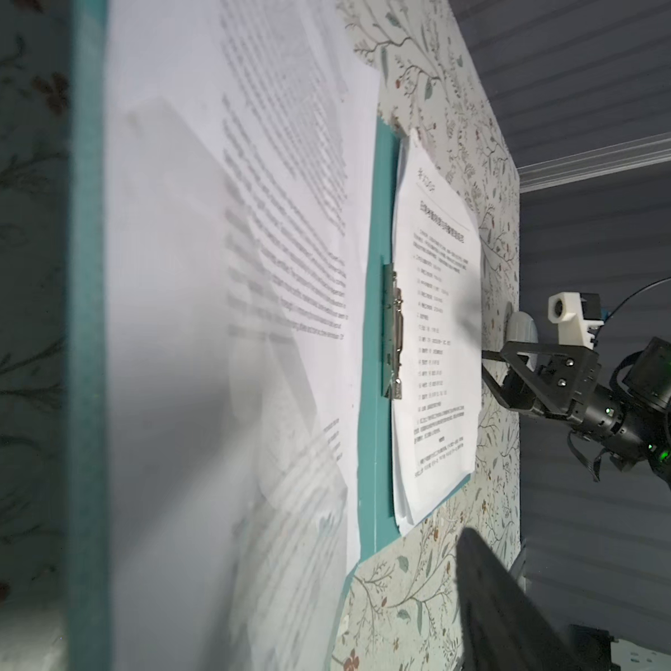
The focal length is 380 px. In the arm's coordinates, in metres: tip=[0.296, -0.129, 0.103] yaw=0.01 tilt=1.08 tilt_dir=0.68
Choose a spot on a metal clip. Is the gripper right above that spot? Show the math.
Metal clip: at (393, 294)
Going straight down, the gripper lands at: (158, 497)
Error right in the picture ~ 0.167 m
Error up in the picture ~ 0.101 m
Picture right, in the arm's axes = (cos(yaw), sin(yaw)) = (cos(0.01), sin(0.01)) = (1.000, 0.010)
Picture up, in the arm's axes = (-sin(yaw), cos(yaw)) = (-0.010, 1.000)
Move = error right * picture right + error up * picture up = 0.167 * (1.000, 0.010) + 0.101 * (-0.010, 1.000) = (0.166, 0.103) m
Target = tip + move = (0.296, -0.129) + (0.166, 0.103) = (0.462, -0.026) m
Length of the move = sqrt(0.166**2 + 0.103**2) = 0.195 m
Lined up (within 0.02 m)? 0.195 >= 0.02, so no
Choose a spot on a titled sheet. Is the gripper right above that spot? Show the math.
Titled sheet: at (438, 243)
Going straight down, the gripper lands at: (158, 497)
Error right in the picture ~ 0.264 m
Error up in the picture ~ 0.167 m
Picture right, in the arm's axes = (cos(yaw), sin(yaw)) = (cos(0.01), sin(0.01)) = (1.000, 0.010)
Picture up, in the arm's axes = (-sin(yaw), cos(yaw)) = (-0.010, 1.000)
Move = error right * picture right + error up * picture up = 0.264 * (1.000, 0.010) + 0.167 * (-0.010, 1.000) = (0.262, 0.170) m
Target = tip + move = (0.296, -0.129) + (0.262, 0.170) = (0.558, 0.041) m
Length of the move = sqrt(0.262**2 + 0.170**2) = 0.312 m
Lined up (within 0.02 m)? 0.312 >= 0.02, so no
